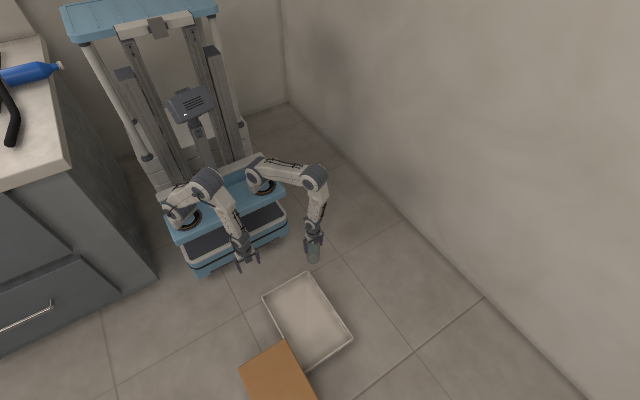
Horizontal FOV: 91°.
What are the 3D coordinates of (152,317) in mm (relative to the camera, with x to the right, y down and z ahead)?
(-833, 584, 1575)

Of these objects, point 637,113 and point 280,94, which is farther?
point 280,94

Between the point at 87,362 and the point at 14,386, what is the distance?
0.949 ft

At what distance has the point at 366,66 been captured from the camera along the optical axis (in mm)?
1691

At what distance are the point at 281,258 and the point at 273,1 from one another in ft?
5.629

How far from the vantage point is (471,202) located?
4.798 feet

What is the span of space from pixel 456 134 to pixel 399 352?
102.6cm

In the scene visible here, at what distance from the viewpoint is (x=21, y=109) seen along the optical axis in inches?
45.71

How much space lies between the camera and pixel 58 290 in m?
1.330

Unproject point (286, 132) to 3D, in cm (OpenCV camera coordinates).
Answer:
(-26.4, -53.3, 249.9)

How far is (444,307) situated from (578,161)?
3.039ft

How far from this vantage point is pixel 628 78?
0.824 m

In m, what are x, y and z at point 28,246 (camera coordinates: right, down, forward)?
(-1.038, 0.166, 1.128)

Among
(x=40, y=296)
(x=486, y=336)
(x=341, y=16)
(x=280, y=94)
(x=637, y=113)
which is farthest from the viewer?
(x=280, y=94)

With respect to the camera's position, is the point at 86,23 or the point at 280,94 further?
the point at 280,94

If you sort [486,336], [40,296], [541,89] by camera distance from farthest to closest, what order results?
[486,336] > [40,296] > [541,89]

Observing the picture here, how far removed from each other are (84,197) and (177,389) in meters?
0.896

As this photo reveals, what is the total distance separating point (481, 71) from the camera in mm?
1156

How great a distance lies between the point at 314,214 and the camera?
1.383 m

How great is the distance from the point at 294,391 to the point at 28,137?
4.274ft

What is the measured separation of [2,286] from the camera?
3.975 feet

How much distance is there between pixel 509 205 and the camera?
1.294 m

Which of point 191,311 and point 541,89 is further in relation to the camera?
point 191,311
